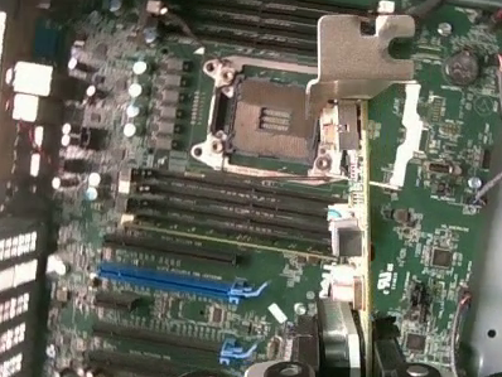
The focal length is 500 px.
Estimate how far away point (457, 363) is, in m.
0.329
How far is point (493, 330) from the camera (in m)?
0.343
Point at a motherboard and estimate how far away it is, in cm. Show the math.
Pixel: (226, 202)
Opposite edges: (53, 196), (483, 225)
Span in pixels = √((483 - 53)² + (225 - 196)²) = 431 px
True span ≈ 28.8 cm
Depth = focal length × true span / span in pixels = 500 × 28.8 / 431 = 33.4 cm
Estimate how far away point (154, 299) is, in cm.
33.5
